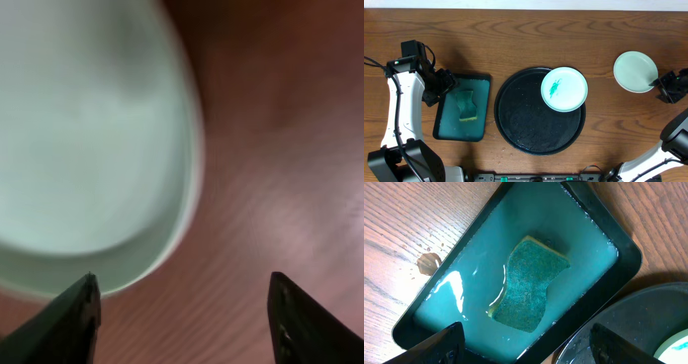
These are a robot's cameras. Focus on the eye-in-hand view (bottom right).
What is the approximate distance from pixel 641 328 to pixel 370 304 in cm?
42.6

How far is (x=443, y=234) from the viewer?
0.19m

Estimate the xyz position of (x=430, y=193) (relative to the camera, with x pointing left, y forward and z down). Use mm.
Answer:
(104, 174, -86)

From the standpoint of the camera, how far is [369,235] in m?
0.18

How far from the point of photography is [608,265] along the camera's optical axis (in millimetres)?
235

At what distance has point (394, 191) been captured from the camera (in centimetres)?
16.9

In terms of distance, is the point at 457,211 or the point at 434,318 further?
the point at 434,318

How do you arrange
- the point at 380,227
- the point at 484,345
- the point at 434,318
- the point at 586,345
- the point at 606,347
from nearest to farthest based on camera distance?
the point at 606,347
the point at 380,227
the point at 434,318
the point at 484,345
the point at 586,345

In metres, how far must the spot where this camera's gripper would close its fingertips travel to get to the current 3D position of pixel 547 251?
0.12

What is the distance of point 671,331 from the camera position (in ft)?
1.03

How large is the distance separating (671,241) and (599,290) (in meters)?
0.14

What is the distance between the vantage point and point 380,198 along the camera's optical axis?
17.0 centimetres

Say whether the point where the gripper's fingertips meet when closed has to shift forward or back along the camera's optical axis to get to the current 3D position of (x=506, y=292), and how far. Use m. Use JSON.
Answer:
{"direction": "forward", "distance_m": 0.111}

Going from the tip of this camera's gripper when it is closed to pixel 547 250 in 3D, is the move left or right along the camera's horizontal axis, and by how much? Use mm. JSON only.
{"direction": "right", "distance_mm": 24}

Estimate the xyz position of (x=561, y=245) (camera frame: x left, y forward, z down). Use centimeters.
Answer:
(-4.4, 21.4, -3.7)

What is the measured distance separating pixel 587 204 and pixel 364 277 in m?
0.28

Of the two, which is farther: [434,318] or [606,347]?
[434,318]

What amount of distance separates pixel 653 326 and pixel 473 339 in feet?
1.06

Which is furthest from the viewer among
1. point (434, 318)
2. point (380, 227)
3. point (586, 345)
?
point (586, 345)

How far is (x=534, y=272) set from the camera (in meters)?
0.20

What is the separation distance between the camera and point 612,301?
265 millimetres

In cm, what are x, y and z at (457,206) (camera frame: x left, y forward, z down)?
(7.8, 18.3, -7.6)

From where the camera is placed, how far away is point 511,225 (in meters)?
0.20

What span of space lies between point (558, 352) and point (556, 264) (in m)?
0.17

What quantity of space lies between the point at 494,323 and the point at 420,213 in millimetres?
168

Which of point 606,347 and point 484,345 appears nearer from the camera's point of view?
point 606,347

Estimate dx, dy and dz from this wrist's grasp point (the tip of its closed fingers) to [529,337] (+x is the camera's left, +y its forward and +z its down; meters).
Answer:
(-0.005, 0.167, 0.069)
